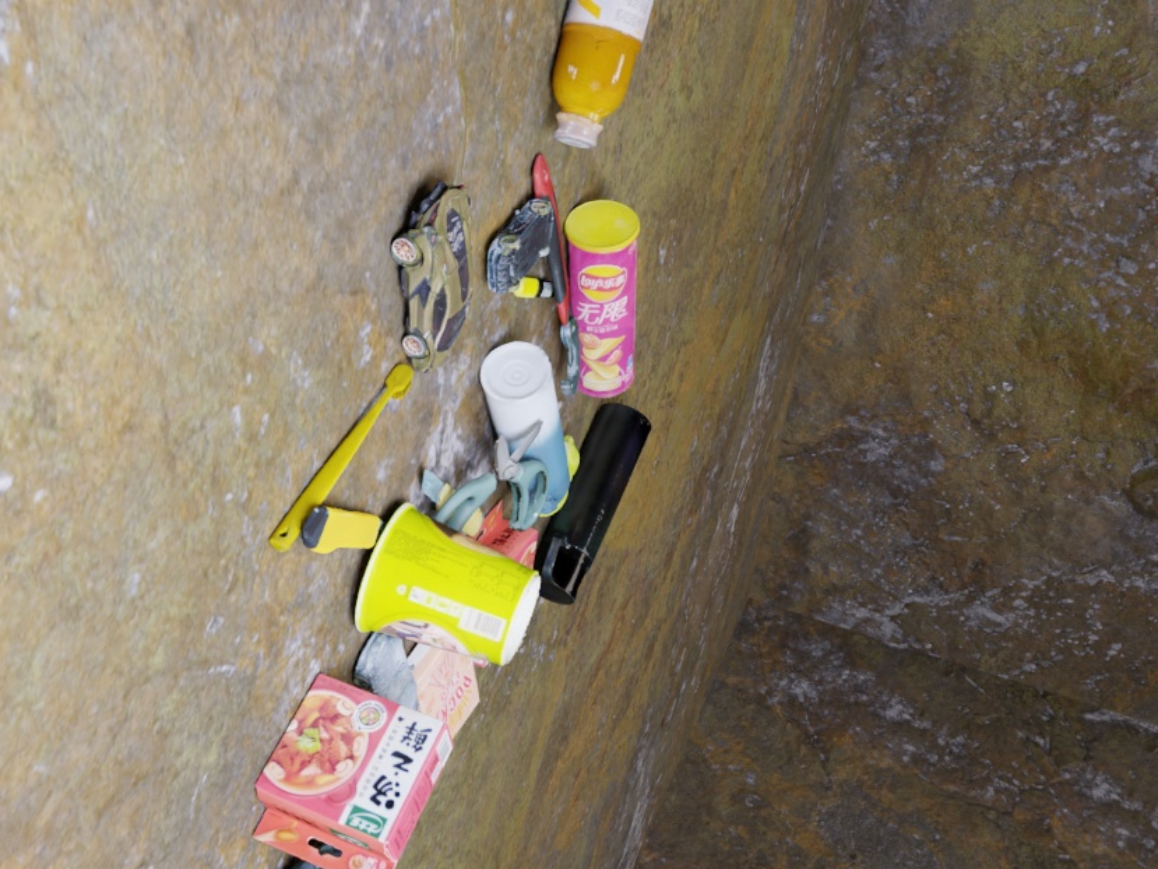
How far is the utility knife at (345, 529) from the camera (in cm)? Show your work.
Opposite edges: (302, 525), (377, 538)
Physical size across the view ≈ 5.6 cm
Apparent size = sqrt((377 - 302)^2 + (538 - 525)^2) = 76 px
Focal length ≈ 1280 px
Distance from the camera = focal length * physical size / apparent size = 1280 * 5.6 / 76 = 94.3 cm
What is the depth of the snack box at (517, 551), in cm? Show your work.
Opposite edges: (503, 494), (501, 662)
Physical size across the view ≈ 16.7 cm
Apparent size = sqrt((503 - 501)^2 + (662 - 494)^2) = 168 px
Distance from the camera = focal length * physical size / apparent size = 1280 * 16.7 / 168 = 127.2 cm
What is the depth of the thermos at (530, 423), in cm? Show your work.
Opposite edges: (510, 341), (542, 516)
Physical size across the view ≈ 16.8 cm
Apparent size = sqrt((542 - 510)^2 + (516 - 341)^2) = 178 px
Distance from the camera = focal length * physical size / apparent size = 1280 * 16.8 / 178 = 120.8 cm
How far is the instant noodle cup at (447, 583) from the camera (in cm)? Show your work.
Opposite edges: (368, 557), (532, 619)
Physical size across the view ≈ 14.0 cm
Apparent size = sqrt((532 - 368)^2 + (619 - 557)^2) = 175 px
Distance from the camera = focal length * physical size / apparent size = 1280 * 14.0 / 175 = 102.4 cm
